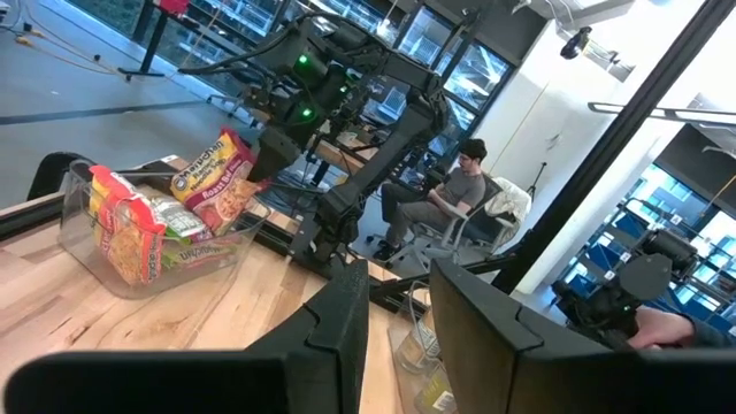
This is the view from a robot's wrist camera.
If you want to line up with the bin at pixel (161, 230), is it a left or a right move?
left
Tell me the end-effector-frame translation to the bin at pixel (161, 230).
25.8 cm to the left, 11.6 cm down, 30.6 cm forward
